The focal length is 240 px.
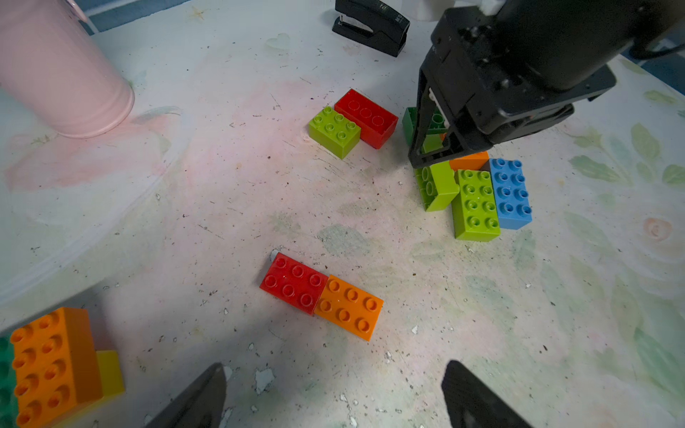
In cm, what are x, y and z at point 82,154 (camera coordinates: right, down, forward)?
(-27.1, -7.5, 25.8)

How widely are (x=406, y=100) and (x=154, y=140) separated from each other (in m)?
0.292

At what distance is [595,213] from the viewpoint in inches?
9.57

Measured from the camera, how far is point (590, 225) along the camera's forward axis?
9.38 inches

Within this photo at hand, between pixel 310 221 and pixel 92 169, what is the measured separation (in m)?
0.237

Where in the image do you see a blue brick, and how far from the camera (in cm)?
(511, 192), 22.5 cm

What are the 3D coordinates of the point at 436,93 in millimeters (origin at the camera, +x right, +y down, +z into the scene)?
(58, -72, 137)

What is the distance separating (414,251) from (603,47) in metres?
0.161

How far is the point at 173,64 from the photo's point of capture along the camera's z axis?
0.307m

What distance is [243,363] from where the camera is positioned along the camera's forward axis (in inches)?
7.49

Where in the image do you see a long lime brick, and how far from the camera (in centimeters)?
(476,203), 21.6 centimeters

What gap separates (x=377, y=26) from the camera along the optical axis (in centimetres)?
30.3

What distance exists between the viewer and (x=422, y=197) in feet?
0.790

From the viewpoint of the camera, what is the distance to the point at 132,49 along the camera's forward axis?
31.6cm

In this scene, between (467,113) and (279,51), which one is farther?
(279,51)

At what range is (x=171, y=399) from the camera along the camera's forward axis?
7.13 inches

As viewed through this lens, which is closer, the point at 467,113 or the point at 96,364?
the point at 467,113

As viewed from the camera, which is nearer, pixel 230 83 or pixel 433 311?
pixel 433 311

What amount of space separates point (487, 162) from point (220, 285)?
0.274 metres
